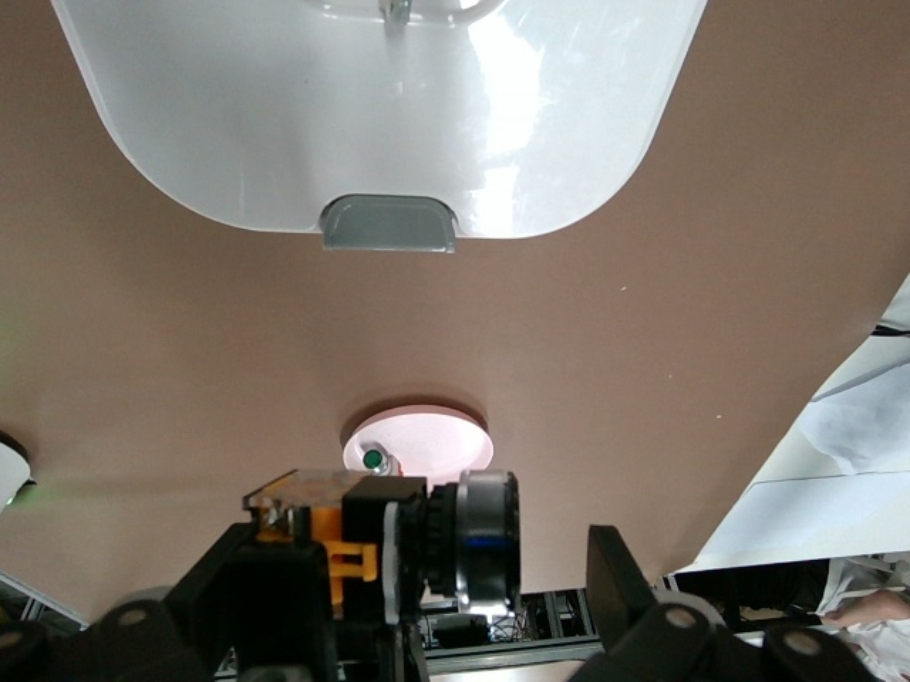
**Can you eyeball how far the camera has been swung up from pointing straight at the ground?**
48 deg

